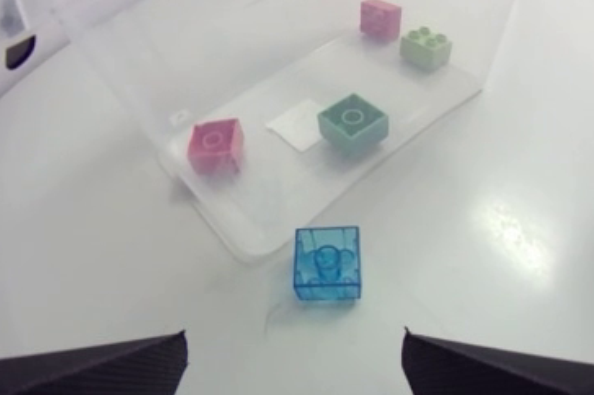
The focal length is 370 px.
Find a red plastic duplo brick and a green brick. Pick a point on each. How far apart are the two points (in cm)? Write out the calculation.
Red plastic duplo brick: at (216, 144), depth ≈ 22.0 cm
Green brick: at (426, 46), depth ≈ 22.2 cm
Difference across the image ≈ 16.2 cm
Depth difference = 22.2 - 22.0 = 0.2 cm
Straight-line distance = sqrt(difference across the image^2 + depth difference^2) = sqrt(16.2^2 + 0.2^2) = 16.2 cm
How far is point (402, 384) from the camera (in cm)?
16.3
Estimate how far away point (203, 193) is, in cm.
23.5
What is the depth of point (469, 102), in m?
0.240
